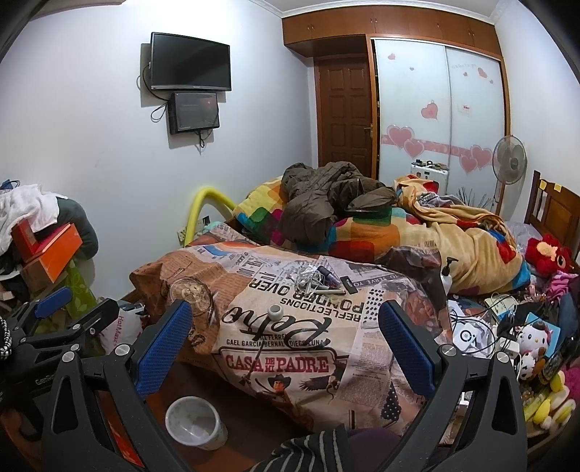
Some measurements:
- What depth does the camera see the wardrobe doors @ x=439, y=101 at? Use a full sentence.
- The wardrobe doors @ x=439, y=101 appears at a camera distance of 1.480 m.
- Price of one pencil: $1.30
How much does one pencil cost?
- One pencil costs $1.30.
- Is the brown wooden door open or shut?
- The brown wooden door is shut.
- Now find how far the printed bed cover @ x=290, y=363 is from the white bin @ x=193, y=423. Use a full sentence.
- Going straight from the white bin @ x=193, y=423 to the printed bed cover @ x=290, y=363 covers 0.552 m.
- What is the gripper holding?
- Nothing
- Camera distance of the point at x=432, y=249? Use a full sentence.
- The range from the camera to the point at x=432, y=249 is 0.631 m.
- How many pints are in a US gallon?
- There are 8 pints in a US gallon.
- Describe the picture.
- A cluttered bedroom with a bed under a printed cover, piled blankets and clothes, a wall-mounted screen, a fan and soft toys, with black and blue grippers in the foreground.
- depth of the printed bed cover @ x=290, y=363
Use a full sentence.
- The camera sees the printed bed cover @ x=290, y=363 at a depth of 0.452 m.
